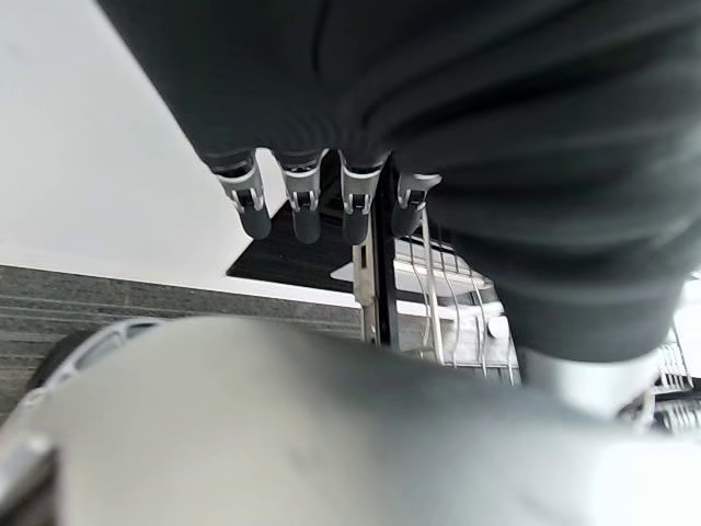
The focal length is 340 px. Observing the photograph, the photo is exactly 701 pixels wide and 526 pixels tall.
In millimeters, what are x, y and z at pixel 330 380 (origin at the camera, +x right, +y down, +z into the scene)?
(-8, 31, 110)

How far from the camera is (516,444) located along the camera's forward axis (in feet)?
0.28

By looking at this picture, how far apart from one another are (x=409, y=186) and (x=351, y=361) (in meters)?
0.08

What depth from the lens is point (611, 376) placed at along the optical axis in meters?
0.08

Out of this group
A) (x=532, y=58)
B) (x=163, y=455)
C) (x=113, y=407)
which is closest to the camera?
(x=532, y=58)

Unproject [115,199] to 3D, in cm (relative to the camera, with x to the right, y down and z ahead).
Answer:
(-28.4, -9.9, 40.6)

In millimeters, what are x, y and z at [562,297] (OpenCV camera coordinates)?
(41, 3, 68)

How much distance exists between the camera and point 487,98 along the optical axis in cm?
5.4

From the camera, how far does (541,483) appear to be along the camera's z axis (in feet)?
0.19

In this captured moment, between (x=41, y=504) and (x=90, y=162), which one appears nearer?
(x=41, y=504)

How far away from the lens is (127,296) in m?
0.57

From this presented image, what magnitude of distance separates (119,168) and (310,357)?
0.35m

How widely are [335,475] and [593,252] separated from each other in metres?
0.08

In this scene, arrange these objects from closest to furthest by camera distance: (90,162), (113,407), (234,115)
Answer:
(234,115)
(113,407)
(90,162)

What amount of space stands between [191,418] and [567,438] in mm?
108

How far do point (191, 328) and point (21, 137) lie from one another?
0.995ft

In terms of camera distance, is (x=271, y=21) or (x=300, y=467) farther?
(x=300, y=467)

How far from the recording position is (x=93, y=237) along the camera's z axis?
1.638 feet

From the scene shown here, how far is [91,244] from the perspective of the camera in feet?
1.71

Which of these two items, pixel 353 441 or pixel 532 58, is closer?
pixel 532 58

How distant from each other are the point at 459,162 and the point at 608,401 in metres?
0.07

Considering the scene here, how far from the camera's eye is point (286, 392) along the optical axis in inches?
4.32

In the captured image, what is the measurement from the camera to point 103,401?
130 mm
